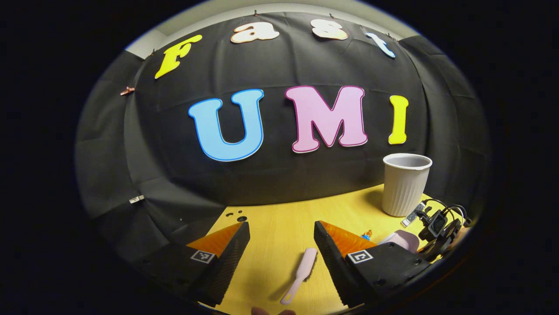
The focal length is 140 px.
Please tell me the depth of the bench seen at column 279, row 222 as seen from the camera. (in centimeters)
Roughly 55.4cm from the viewpoint.
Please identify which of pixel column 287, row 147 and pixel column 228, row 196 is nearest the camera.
Going with pixel column 287, row 147.
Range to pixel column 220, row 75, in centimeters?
About 42.4cm.
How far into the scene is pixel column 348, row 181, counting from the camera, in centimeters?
Depth: 61.0cm.
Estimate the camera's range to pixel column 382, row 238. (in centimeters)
It's about 30.9cm away.
